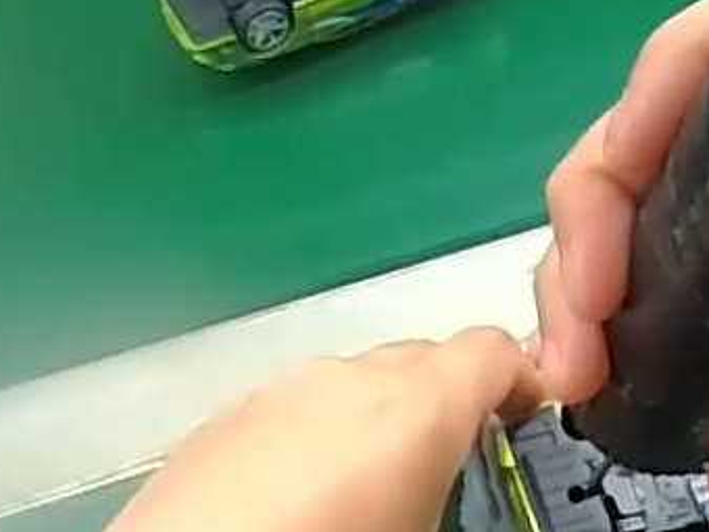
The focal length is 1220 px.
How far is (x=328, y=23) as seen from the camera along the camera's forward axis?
1.456 feet

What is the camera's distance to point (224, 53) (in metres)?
0.433

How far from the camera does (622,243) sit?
0.638 feet

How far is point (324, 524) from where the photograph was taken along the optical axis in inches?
9.28

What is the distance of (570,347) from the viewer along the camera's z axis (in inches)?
8.26

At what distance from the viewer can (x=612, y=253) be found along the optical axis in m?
0.195

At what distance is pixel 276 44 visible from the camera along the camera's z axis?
0.438 meters

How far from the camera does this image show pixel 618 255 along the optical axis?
195mm

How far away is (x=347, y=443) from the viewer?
24.7 cm
